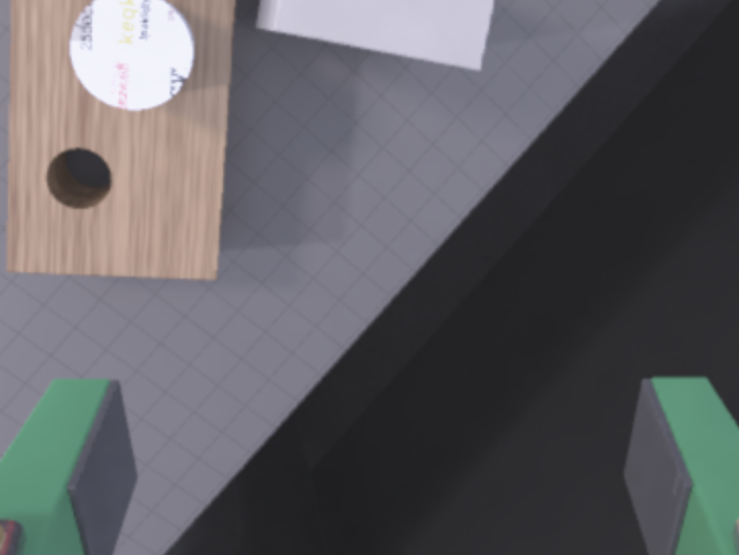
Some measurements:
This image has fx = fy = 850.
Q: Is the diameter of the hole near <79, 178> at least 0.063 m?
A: no
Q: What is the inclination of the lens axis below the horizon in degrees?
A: about 70°
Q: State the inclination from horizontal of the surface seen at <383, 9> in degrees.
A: about 0°
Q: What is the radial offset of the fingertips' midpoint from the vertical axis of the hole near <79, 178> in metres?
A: about 0.085 m
